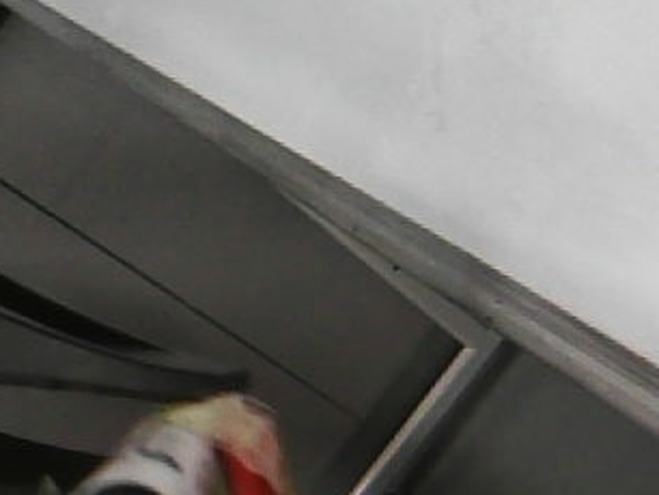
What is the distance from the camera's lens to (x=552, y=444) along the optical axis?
4.474 feet

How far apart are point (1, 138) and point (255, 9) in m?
0.714

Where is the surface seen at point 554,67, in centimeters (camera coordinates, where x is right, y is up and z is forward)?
(6.0, 4.8, 28.4)

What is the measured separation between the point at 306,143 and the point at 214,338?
873 mm

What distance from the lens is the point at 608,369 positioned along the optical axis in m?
0.292

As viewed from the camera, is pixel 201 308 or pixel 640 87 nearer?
pixel 640 87

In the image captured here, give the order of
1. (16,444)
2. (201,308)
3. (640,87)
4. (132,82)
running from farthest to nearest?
(201,308) > (132,82) > (640,87) > (16,444)

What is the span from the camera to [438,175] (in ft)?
1.150

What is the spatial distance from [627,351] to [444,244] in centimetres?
8.8

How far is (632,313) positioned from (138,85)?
0.387 m

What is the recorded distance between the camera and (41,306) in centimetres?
22.9

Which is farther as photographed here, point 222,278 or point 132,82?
point 222,278

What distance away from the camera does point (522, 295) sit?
324 millimetres

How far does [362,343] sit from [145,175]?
0.383m

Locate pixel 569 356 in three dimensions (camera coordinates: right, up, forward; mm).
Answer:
(70, -32, 305)

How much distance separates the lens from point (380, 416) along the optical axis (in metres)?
1.440

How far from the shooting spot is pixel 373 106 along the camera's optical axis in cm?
37.7

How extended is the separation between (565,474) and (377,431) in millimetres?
265

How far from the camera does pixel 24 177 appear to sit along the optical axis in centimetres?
111.5

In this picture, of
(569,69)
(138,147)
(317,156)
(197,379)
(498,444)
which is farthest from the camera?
(498,444)

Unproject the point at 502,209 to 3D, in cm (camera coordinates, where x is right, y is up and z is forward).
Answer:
(5.3, 1.1, 32.2)

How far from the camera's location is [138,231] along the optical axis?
119.6 centimetres

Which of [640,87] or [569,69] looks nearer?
[640,87]
